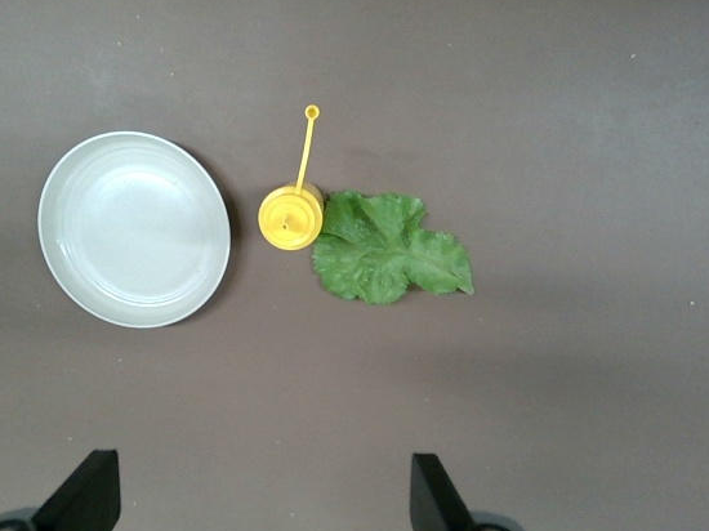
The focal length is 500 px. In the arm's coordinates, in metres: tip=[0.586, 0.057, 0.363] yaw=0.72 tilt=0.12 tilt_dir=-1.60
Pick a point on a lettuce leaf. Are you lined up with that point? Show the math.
Lettuce leaf: pixel (371, 248)
Spot straight below the gripper: (315, 271)
Gap right in the picture: about 0.057 m
Gap up in the picture: about 0.026 m
Picture right, in the arm's axes = (cos(yaw), sin(yaw)) = (cos(0.72), sin(0.72)) = (0.752, 0.659)
Picture up, in the arm's axes = (-sin(yaw), cos(yaw)) = (-0.659, 0.752)
Move = gap right * picture right + gap up * picture up = 0.057 * (0.752, 0.659) + 0.026 * (-0.659, 0.752) = (0.026, 0.057) m
Target = tip + move = (0.586, 0.057) + (0.026, 0.057) = (0.612, 0.114) m
Length of the move = sqrt(0.026^2 + 0.057^2) = 0.063 m
Lined up (within 0.02 m)? 0.063 >= 0.02, so no
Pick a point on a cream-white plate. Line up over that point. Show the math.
Cream-white plate: pixel (134, 226)
Spot straight below the gripper: (315, 271)
Gap right in the picture: about -0.187 m
Gap up in the picture: about 0.047 m
Picture right, in the arm's axes = (cos(yaw), sin(yaw)) = (cos(0.72), sin(0.72)) = (0.752, 0.659)
Picture up, in the arm's axes = (-sin(yaw), cos(yaw)) = (-0.659, 0.752)
Move = gap right * picture right + gap up * picture up = -0.187 * (0.752, 0.659) + 0.047 * (-0.659, 0.752) = (-0.172, -0.088) m
Target = tip + move = (0.586, 0.057) + (-0.172, -0.088) = (0.414, -0.031) m
Length of the move = sqrt((-0.172)^2 + (-0.088)^2) = 0.193 m
Lined up before the move (within 0.02 m)? 0.193 >= 0.02, so no
